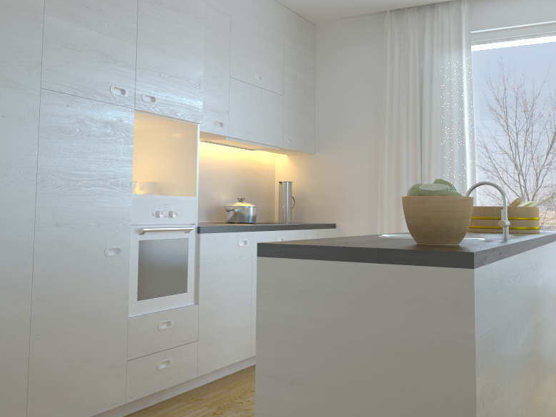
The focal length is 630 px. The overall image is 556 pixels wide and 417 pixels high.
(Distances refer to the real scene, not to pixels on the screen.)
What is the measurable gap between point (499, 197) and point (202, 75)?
2554mm

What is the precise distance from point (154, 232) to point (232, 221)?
1480 mm

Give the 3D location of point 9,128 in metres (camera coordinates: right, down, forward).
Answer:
(-1.08, -0.32, 2.47)

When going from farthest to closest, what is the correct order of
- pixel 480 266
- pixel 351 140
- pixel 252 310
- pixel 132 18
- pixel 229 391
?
1. pixel 351 140
2. pixel 252 310
3. pixel 229 391
4. pixel 132 18
5. pixel 480 266

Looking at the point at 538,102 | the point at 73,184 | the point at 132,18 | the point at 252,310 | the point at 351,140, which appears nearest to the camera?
the point at 73,184

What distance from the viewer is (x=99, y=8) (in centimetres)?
289

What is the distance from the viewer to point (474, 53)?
498cm

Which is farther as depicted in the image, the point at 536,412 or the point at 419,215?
the point at 536,412

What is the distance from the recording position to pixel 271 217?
5644mm

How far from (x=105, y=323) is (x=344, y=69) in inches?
129

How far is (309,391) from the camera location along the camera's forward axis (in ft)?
5.76

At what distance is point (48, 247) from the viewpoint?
2668 mm

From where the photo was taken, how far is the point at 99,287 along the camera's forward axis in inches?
116

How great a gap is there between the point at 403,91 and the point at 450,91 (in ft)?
1.23

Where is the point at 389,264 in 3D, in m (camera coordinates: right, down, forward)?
(0.29, 0.14, 1.65)

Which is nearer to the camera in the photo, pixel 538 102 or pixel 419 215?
pixel 419 215

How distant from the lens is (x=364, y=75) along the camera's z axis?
5.31 metres

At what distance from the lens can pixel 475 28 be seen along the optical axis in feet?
16.0

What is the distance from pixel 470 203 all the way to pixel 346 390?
0.64 meters

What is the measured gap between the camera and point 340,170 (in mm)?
5409

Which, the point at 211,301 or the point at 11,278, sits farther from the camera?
the point at 211,301

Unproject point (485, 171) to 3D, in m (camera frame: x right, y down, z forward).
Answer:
(1.60, -0.29, 4.95)

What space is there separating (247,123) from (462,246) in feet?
9.39
